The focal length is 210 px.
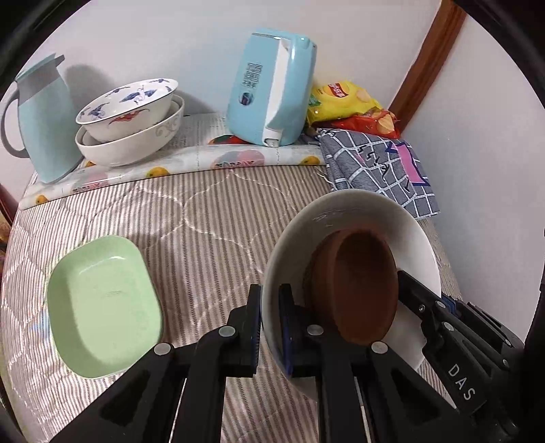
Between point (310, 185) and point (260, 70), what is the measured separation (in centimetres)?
20.2

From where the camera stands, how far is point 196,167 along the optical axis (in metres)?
0.281

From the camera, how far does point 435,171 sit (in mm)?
428

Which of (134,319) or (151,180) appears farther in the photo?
(151,180)

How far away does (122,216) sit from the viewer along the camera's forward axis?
234 millimetres

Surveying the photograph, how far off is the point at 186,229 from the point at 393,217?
0.224m

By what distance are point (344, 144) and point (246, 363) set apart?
332 millimetres

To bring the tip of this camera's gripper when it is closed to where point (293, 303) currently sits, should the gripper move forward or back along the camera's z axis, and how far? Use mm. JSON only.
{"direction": "back", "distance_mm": 36}

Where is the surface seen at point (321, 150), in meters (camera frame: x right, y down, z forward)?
(0.089, -0.148, 0.330)

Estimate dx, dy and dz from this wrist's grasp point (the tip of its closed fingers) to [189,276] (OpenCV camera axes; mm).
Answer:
(-90, 9, 90)

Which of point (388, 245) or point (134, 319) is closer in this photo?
point (388, 245)

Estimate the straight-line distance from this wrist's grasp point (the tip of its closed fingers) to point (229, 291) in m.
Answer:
0.106

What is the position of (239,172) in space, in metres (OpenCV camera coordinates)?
(-0.045, -0.099, 0.309)

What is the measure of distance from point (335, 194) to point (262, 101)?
0.247 metres

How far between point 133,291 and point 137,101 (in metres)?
0.347

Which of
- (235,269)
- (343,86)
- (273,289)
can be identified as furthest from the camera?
(343,86)

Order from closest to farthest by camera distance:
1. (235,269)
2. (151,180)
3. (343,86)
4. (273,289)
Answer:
(273,289), (235,269), (151,180), (343,86)

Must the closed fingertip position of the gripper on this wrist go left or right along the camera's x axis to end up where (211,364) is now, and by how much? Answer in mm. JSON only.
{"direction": "left", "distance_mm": 19}

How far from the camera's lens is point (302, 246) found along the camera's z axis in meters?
0.117

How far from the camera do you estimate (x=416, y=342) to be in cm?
10.0

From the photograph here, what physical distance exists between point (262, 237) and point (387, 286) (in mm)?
173

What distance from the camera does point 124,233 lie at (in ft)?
0.738

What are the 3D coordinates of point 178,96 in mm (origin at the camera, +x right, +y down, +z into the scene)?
(-158, -244, 280)

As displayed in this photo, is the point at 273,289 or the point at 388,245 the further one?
the point at 388,245

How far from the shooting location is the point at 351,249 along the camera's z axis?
0.121m

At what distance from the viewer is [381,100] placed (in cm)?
45.1

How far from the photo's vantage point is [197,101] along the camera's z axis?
0.357 meters
